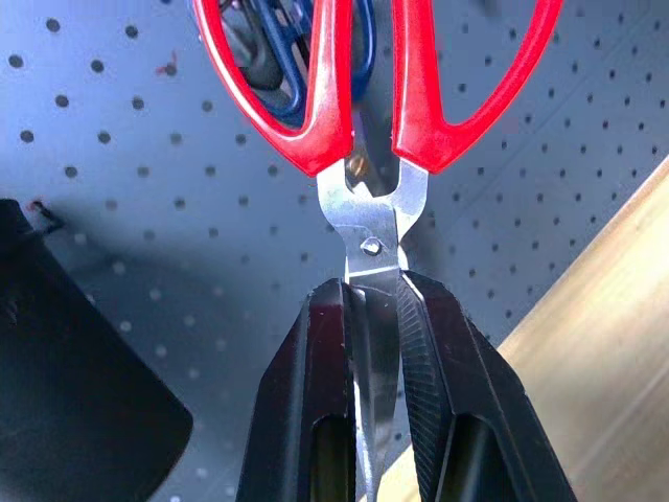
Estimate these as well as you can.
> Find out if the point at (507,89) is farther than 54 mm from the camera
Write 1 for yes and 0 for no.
1
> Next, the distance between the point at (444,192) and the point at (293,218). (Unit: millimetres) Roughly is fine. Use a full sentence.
Measured point to point, the point at (444,192) and the point at (293,218) are 100 mm apart.
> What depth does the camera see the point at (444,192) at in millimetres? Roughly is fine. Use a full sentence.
The distance between the lens and the point at (444,192) is 266 mm.
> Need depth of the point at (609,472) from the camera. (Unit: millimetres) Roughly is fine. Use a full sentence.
The estimated depth of the point at (609,472) from the camera is 214 mm.
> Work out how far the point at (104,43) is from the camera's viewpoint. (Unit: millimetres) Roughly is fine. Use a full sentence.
From where the picture was taken, the point at (104,43) is about 195 mm away.
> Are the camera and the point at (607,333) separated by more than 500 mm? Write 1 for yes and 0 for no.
0
